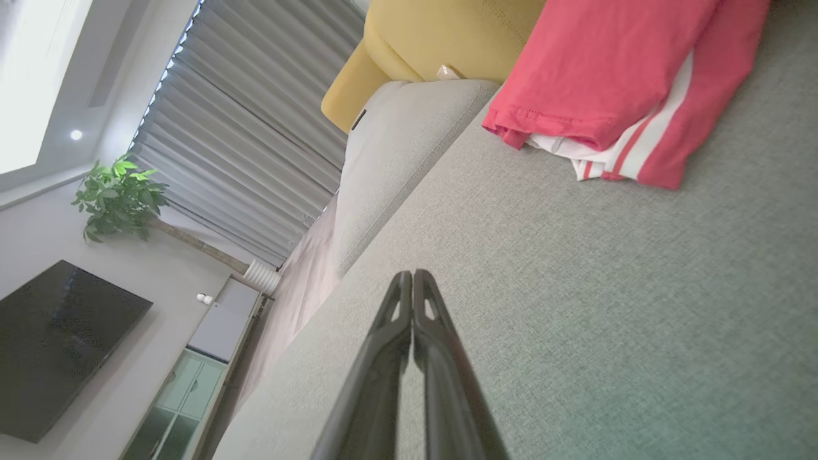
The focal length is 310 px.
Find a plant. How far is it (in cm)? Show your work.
Location: (118, 197)
Endpoints: (96, 242), (138, 168)
Span in pixels = √((138 - 96)² + (242 - 168)²) = 85 px
Real span ≈ 81.1 cm
Depth = focal length · real span / span in pixels = 310 · 81.1 / 85 = 295.8 cm
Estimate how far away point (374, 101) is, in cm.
196.5
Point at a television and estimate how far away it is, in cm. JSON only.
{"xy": [58, 345], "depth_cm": 186.1}
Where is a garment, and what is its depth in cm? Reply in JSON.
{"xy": [613, 82], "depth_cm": 18.2}
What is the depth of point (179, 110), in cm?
329.4
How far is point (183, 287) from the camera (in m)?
2.990
